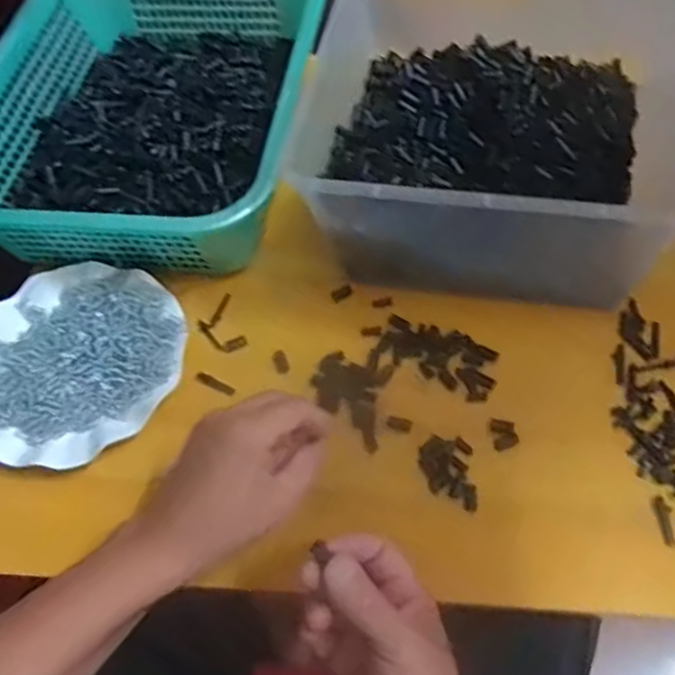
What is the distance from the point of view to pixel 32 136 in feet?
2.19

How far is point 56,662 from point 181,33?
660 millimetres

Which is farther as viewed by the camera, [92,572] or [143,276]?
[143,276]

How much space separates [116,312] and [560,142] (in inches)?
16.61

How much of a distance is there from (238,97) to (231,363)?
276mm

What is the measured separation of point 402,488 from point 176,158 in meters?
0.35

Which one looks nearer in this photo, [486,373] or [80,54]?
[486,373]

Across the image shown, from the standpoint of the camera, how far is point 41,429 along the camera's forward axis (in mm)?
516

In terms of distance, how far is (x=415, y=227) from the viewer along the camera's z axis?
550 mm

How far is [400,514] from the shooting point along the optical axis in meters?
0.46

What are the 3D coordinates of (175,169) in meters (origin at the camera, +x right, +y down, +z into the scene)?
(-0.140, -0.147, 0.594)

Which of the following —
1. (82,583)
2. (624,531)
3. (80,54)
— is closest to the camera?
(82,583)

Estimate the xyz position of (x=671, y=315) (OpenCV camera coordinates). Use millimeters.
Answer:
(283, -18, 526)

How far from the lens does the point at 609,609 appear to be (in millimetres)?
428

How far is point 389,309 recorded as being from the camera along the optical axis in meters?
0.56

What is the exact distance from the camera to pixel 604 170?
0.58 metres

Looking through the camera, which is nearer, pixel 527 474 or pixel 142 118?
pixel 527 474

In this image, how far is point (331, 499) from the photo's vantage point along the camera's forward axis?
46.7 cm

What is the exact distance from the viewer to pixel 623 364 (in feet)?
1.66

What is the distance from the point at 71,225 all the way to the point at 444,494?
353mm

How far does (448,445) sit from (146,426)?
23.3cm

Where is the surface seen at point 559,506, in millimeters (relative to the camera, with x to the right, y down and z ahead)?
(164, 124, 461)

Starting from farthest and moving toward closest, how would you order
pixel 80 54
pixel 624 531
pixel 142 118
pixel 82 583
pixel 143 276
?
pixel 80 54
pixel 142 118
pixel 143 276
pixel 624 531
pixel 82 583
